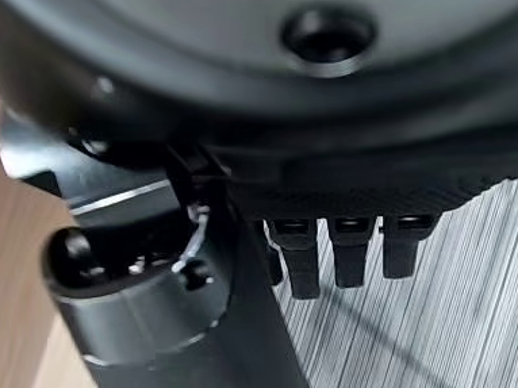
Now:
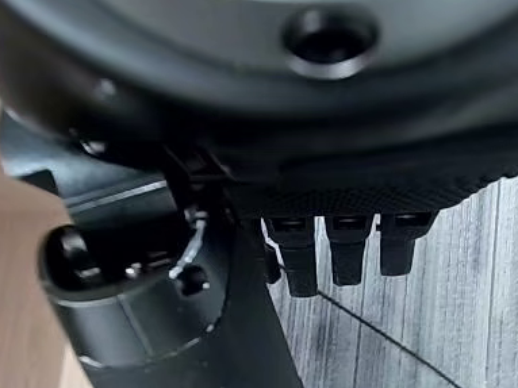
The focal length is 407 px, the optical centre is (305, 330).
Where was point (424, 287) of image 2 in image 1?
[420, 322]
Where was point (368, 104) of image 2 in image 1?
on the gripper
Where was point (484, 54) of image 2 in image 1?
on the gripper
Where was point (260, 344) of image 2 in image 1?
on the gripper
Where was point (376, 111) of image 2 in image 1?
on the gripper
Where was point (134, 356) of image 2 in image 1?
on the gripper
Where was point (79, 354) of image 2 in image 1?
on the gripper
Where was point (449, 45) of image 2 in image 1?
on the gripper
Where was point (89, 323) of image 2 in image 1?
on the gripper
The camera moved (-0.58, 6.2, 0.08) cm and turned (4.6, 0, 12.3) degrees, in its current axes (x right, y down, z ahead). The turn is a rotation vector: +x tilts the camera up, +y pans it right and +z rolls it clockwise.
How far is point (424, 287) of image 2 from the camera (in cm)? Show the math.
Same point in image 1: (420, 322)
Lens distortion: small
With the camera's turn undone = (420, 322) rotated by (-4.6, 0, -12.3) degrees = (419, 330)
Disparity in y = 330 - 287 = 43 px
Pixels from centre = 330 - 330 = 0 px
Depth = (focal length * move down - pixels from centre * move ahead) / disparity = (407 * 6.2 - 0 * 0.08) / 43 = (2523.4 - 0) / 43 = 2523.4 / 43 = 58.7 cm
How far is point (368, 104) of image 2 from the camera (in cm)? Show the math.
Same point in image 1: it moves with the camera, so can't triangulate
Depth: about 4.5 cm
